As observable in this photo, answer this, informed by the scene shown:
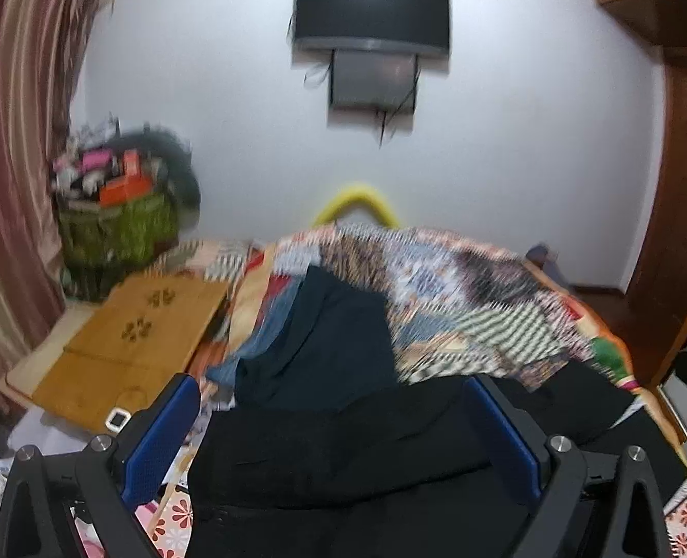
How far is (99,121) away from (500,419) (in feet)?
6.741

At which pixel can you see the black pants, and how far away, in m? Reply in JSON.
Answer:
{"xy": [340, 464], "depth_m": 0.282}

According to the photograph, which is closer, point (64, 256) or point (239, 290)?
point (239, 290)

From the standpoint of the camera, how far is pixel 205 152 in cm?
146.0

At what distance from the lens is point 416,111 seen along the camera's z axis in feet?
4.497

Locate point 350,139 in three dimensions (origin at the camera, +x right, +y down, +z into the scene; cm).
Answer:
(4.1, -68.9, 145.0)

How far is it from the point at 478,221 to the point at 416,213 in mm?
370

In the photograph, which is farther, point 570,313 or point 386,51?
point 386,51

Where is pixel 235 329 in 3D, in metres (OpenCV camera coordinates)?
(-0.224, 0.104, 0.624)

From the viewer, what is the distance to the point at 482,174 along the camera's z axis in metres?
1.511

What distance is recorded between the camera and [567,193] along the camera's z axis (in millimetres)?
1520

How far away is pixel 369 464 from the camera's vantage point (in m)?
0.276

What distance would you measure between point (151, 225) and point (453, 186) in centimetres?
155.2

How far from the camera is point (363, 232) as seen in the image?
90.1 centimetres

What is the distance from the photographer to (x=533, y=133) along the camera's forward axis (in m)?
1.372

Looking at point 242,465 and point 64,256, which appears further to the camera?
point 64,256

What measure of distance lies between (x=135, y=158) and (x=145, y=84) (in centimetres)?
53.1

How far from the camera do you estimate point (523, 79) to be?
1229 millimetres
